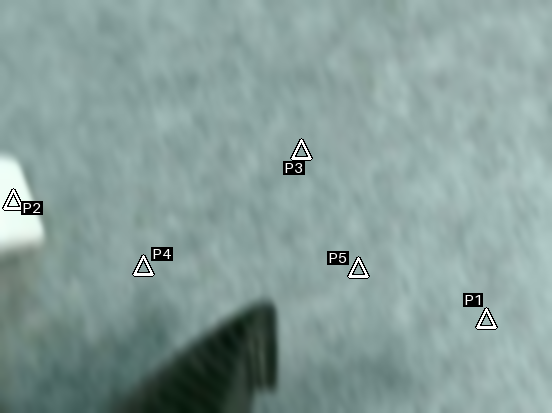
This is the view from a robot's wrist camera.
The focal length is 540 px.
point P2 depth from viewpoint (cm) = 17
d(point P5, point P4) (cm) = 7
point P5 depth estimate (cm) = 17
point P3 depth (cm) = 18
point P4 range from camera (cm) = 18
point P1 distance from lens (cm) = 17
